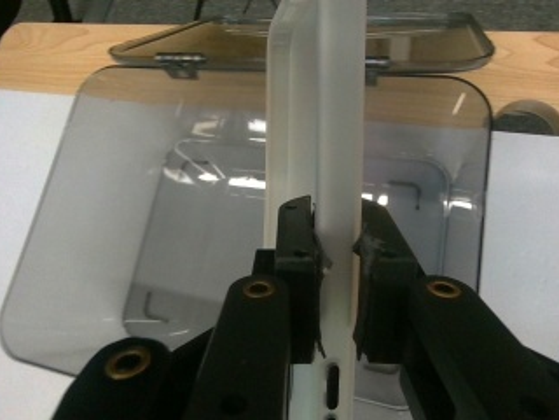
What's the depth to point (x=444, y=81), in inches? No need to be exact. 7
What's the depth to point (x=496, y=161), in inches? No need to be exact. 10
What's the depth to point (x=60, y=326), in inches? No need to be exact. 9
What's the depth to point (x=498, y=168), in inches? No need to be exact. 10
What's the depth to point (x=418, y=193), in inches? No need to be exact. 10
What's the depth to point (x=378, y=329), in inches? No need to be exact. 3
